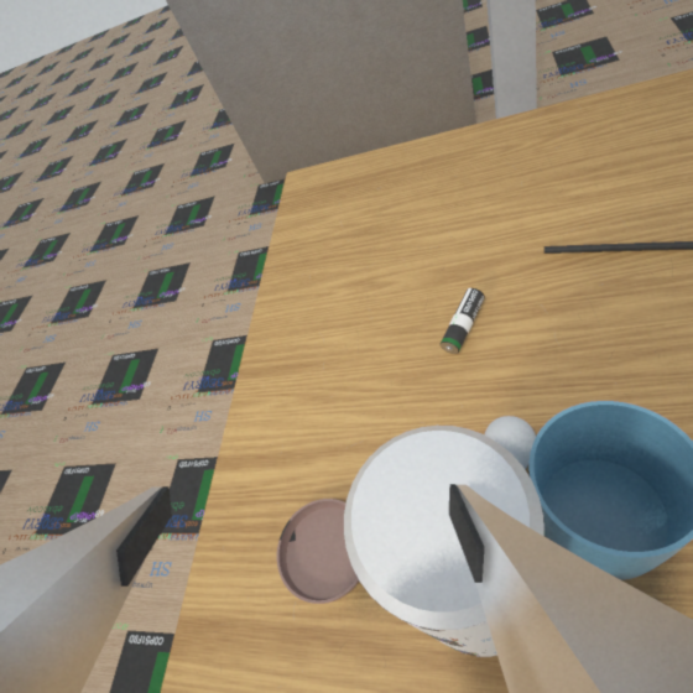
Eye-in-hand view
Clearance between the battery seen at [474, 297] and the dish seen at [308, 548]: 123 millimetres
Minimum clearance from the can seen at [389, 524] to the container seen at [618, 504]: 7 millimetres
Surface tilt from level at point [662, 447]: 88 degrees
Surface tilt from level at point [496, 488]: 0 degrees
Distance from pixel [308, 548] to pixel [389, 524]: 145 millimetres
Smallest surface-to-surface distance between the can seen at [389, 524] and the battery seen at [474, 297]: 110 millimetres
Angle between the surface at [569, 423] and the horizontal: 88 degrees
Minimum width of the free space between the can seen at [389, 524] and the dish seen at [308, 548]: 24 millimetres
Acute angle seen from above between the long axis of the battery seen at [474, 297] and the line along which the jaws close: 60 degrees
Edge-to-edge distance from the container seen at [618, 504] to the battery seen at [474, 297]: 98 millimetres
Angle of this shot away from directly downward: 40 degrees
